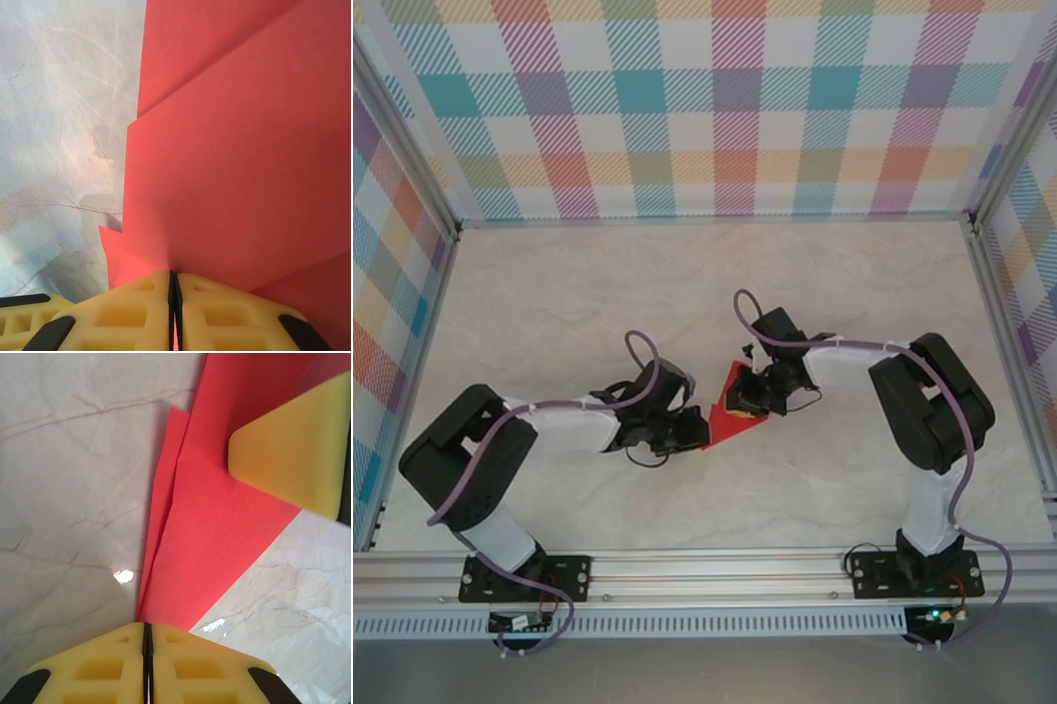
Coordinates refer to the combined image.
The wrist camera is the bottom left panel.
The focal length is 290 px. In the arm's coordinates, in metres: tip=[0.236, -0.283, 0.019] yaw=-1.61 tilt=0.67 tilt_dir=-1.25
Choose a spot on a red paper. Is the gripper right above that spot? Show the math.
Red paper: pixel (208, 521)
Going straight down, the gripper lands at: (139, 631)
Gap right in the image: about 0.029 m
Gap up in the image: about 0.035 m
Image right, in the arm's axes = (cos(yaw), sin(yaw)) = (cos(-1.61), sin(-1.61)) = (-0.039, -0.999)
Image up, in the arm's axes = (-sin(yaw), cos(yaw)) = (0.999, -0.039)
Move = gap right * image right + gap up * image up = 0.029 * (-0.039, -0.999) + 0.035 * (0.999, -0.039) = (0.034, -0.030) m
Goal = tip + move = (0.236, -0.283) + (0.034, -0.030) = (0.270, -0.313) m
Length of the move = sqrt(0.034^2 + (-0.030)^2) = 0.045 m
Lined up (within 0.02 m)? 0.045 >= 0.02, so no
